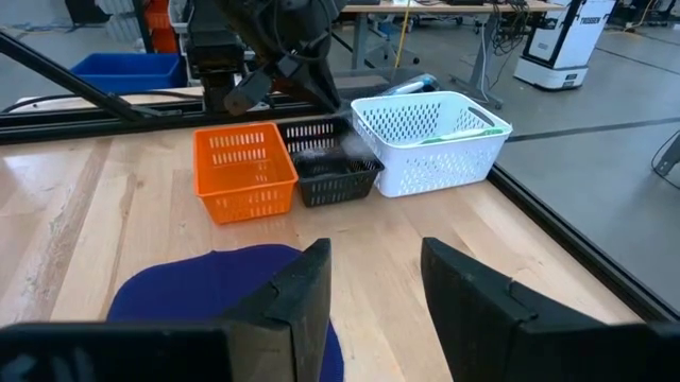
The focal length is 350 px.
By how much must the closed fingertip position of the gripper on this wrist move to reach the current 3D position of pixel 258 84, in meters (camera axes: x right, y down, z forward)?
(-0.089, -0.122, 0.217)

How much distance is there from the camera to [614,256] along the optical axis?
1595 mm

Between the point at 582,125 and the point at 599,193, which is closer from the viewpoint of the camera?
the point at 599,193

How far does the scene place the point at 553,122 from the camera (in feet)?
8.972

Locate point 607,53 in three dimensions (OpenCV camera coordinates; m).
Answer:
(3.414, -1.792, 4.363)

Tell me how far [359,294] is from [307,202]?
5.43 inches

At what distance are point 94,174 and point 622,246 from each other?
2090 millimetres

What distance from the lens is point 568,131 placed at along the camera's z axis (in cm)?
263.0

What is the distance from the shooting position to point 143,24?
2.222m

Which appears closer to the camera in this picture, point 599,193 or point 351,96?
point 351,96

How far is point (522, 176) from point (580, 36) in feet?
6.151

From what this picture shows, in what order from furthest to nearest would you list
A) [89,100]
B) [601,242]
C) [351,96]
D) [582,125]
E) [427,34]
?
[427,34]
[582,125]
[601,242]
[351,96]
[89,100]

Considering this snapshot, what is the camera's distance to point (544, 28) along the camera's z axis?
121.55 inches

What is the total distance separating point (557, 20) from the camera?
297.1 centimetres

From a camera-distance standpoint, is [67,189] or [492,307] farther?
[67,189]

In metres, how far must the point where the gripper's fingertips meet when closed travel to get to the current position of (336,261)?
0.269

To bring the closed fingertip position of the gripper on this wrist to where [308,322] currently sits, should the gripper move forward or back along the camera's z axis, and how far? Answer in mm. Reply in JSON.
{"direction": "back", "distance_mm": 40}

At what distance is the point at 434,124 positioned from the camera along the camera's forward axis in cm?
57.7

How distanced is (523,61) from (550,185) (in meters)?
1.908

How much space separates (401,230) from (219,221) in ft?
0.704

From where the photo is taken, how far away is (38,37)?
3.226 metres

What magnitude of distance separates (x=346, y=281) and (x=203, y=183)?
20.6cm

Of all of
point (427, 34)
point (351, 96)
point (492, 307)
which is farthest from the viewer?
point (427, 34)

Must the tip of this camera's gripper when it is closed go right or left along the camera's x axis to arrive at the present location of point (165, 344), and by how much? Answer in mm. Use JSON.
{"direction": "left", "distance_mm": 28}

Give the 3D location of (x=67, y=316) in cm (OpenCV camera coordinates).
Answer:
(-24.5, 11.1, 30.4)

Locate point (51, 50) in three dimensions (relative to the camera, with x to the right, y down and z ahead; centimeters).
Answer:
(-251.4, -123.6, 294.6)

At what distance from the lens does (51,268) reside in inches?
13.47
